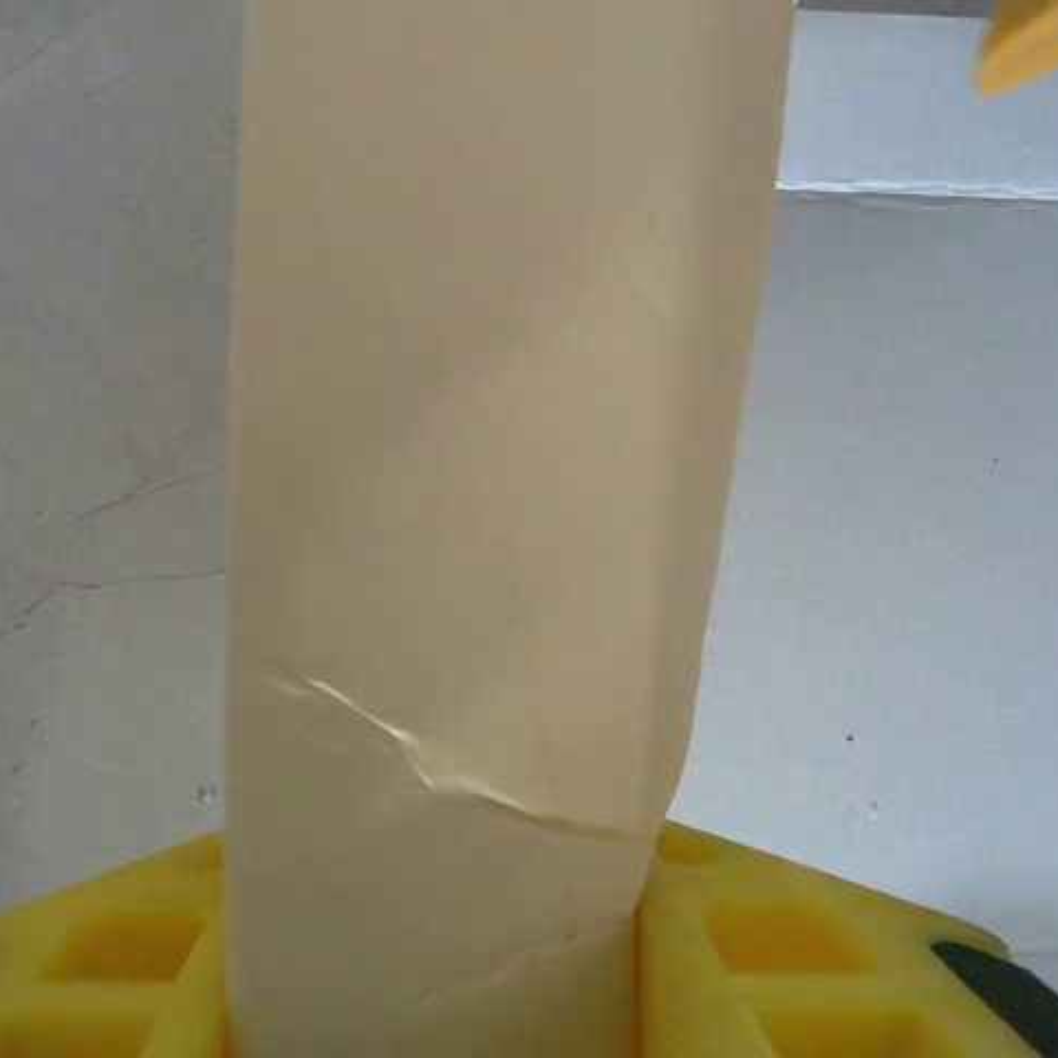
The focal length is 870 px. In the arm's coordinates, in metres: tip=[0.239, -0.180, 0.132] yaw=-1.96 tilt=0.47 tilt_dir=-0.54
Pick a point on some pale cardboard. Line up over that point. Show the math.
Pale cardboard: at (505, 203)
Where the gripper would land: (448, 859)
Offset right in the image ≈ 0.002 m
Offset up in the image ≈ 0.057 m
Image right, in the arm's axes = (cos(yaw), sin(yaw)) = (cos(-1.96), sin(-1.96)) = (-0.379, -0.925)
Image up, in the arm's axes = (-sin(yaw), cos(yaw)) = (0.925, -0.379)
Move = offset right * image right + offset up * image up = 0.002 * (-0.379, -0.925) + 0.057 * (0.925, -0.379) = (0.052, -0.023) m
New position = tip + move = (0.239, -0.180) + (0.052, -0.023) = (0.291, -0.203) m
Distance to move = sqrt(0.052^2 + (-0.023)^2) = 0.057 m
Lined up to begin with (within 0.02 m)? 0.057 >= 0.02, so no
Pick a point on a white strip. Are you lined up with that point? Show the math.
White strip: at (887, 120)
Where the gripper would land: (448, 859)
Offset right in the image ≈ 0.115 m
Offset up in the image ≈ 0.135 m
Image right, in the arm's axes = (cos(yaw), sin(yaw)) = (cos(-1.96), sin(-1.96)) = (-0.379, -0.925)
Image up, in the arm's axes = (-sin(yaw), cos(yaw)) = (0.925, -0.379)
Move = offset right * image right + offset up * image up = 0.115 * (-0.379, -0.925) + 0.135 * (0.925, -0.379) = (0.081, -0.158) m
New position = tip + move = (0.239, -0.180) + (0.081, -0.158) = (0.320, -0.338) m
Distance to move = sqrt(0.081^2 + (-0.158)^2) = 0.178 m
Lined up (within 0.02 m)? 0.178 >= 0.02, so no
